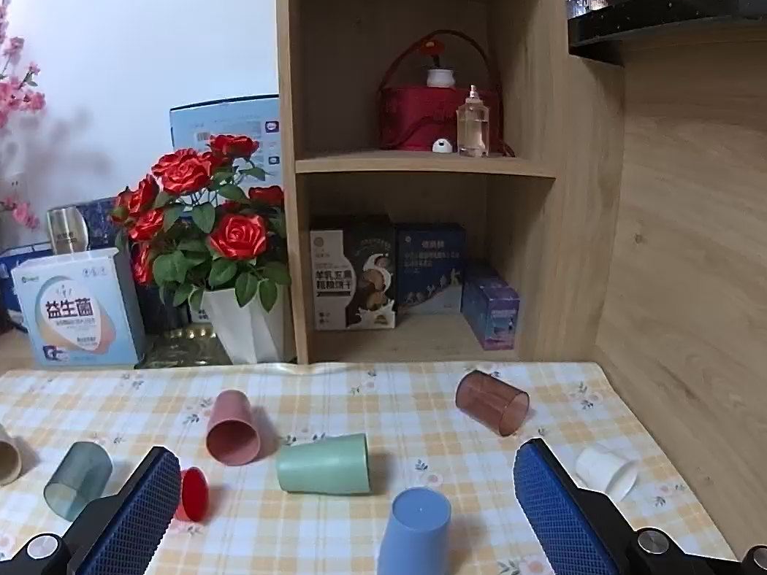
Input: Width of the green cup located at <326, 465> please. No need to be exact. Reply in plain English.
Output: It measures about 7 cm.
Input: In terms of distance to the camera, which is greater: the white cup located at <607, 471> or the blue cup located at <415, 543>? Reply in plain English.
Output: The farther one is the white cup.
Input: Give me the width of the pink cup located at <234, 427>, please. No need to be exact. Reply in plain English.
Output: Maybe 6 cm.
Input: Estimate how far from the lens the table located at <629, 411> is. No need to be exact. Reply in plain English.
Output: Roughly 62 cm.
Input: Estimate how far the pink cup located at <234, 427> lies from the brown cup located at <491, 405> in the physical scene. No need to be exact. Reply in plain English.
Output: About 35 cm, straight-line.
